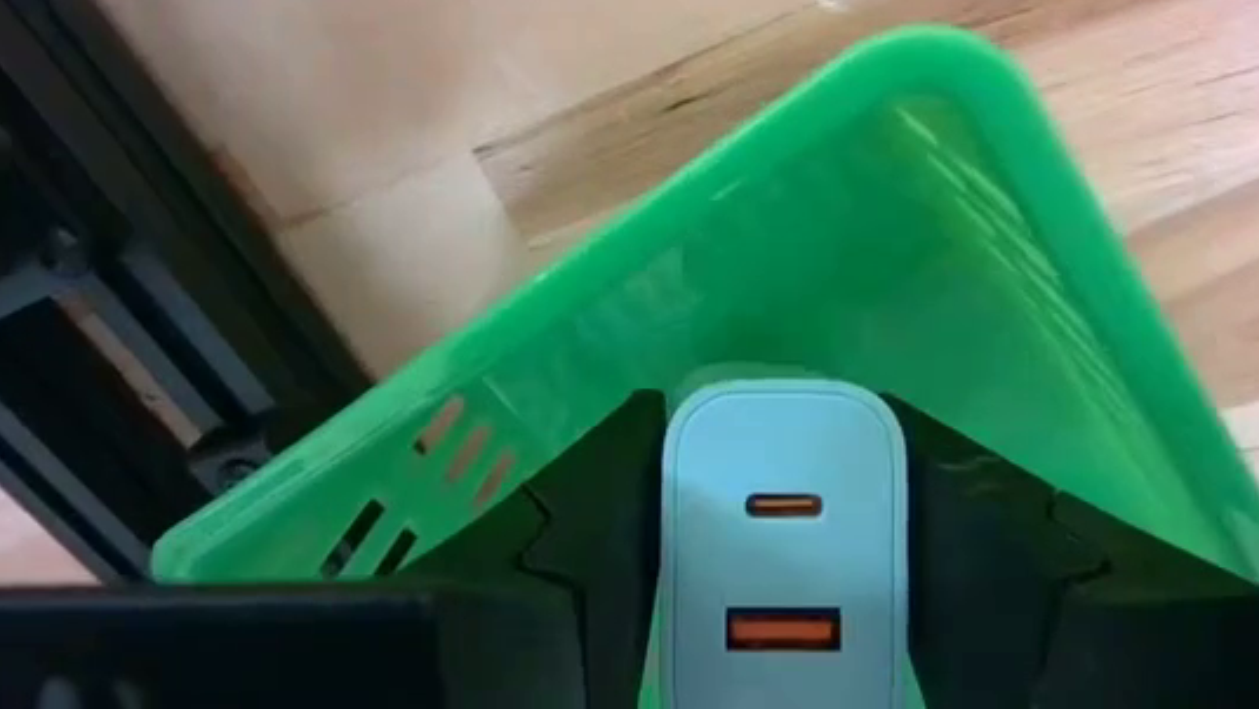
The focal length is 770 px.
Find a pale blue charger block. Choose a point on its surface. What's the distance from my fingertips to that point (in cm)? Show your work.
Where the fingertips would meet: at (766, 425), depth ≈ 11.0 cm
Pale blue charger block: at (777, 533), depth ≈ 8.1 cm
Ahead = object depth - fingertip depth = 8.1 - 11.0 = -2.9 cm
Right of the fingertips ≈ -0.1 cm
Down from the fingertips ≈ 0.6 cm
Total distance = √(ahead² + right² + down²) = √((-2.9)² + (-0.1)² + 0.6²) = 3.0 cm
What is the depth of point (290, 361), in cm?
13.2
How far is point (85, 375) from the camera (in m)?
0.151
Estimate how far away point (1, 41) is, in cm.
10.3
